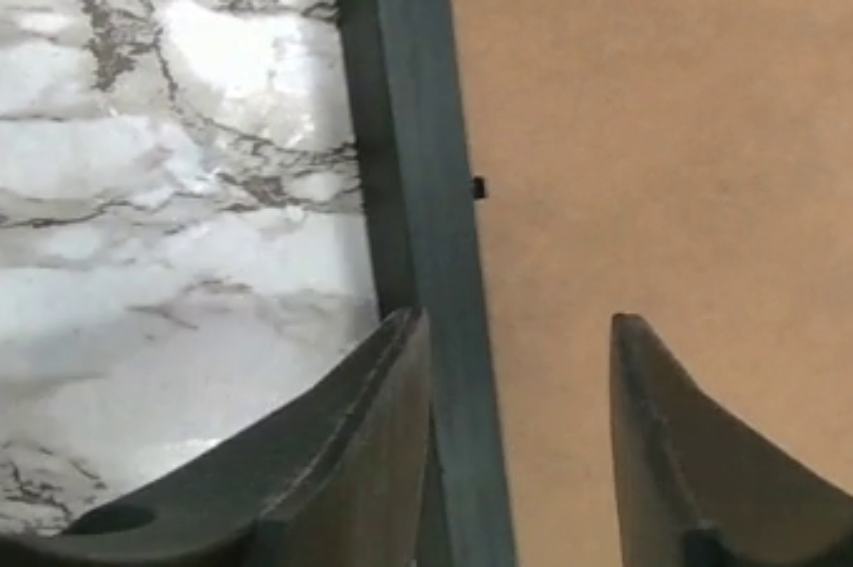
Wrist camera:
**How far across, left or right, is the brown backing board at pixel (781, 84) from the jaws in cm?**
6.1 cm to the right.

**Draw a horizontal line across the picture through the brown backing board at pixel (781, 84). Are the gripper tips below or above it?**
Below.

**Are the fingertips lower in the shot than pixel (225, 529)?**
No.

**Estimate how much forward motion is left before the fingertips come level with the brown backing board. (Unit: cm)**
Roughly 9.8 cm.

